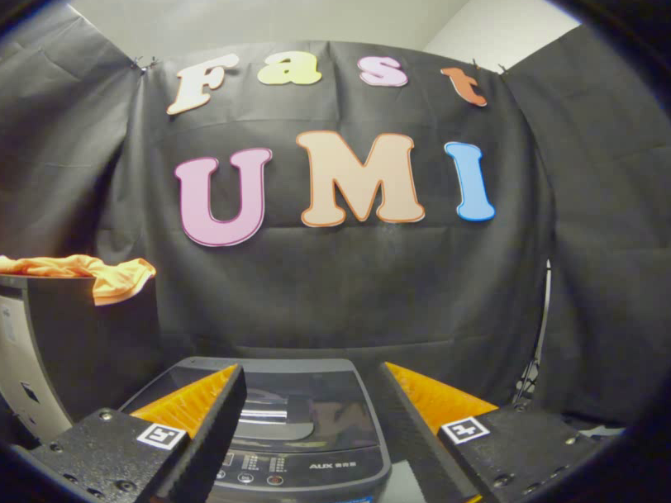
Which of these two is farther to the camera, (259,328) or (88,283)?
(259,328)

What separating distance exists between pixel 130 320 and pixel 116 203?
0.58m

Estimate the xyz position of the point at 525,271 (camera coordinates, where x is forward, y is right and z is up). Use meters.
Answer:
(0.817, 0.705, -0.077)

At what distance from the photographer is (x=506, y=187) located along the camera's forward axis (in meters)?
0.82

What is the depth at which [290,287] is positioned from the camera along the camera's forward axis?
0.71 meters

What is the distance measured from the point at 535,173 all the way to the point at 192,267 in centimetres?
133.6

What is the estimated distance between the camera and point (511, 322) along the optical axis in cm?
79.9

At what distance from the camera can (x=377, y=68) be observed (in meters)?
0.77

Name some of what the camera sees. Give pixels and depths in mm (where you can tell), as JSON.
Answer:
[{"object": "washing machine", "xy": [297, 429], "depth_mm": 321}, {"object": "dark cabinet", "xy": [54, 339]}]

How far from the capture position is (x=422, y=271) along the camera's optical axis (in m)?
0.75

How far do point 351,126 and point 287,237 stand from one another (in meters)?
0.43

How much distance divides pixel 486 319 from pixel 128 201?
127.1 cm

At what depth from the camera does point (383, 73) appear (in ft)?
2.52

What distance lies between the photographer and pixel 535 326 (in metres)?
0.82

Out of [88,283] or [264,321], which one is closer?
[88,283]

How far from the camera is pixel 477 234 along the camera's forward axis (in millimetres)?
787

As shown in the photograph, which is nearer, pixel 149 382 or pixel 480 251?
pixel 149 382

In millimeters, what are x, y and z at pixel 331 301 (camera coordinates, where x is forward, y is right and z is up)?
(722, -9, -154)
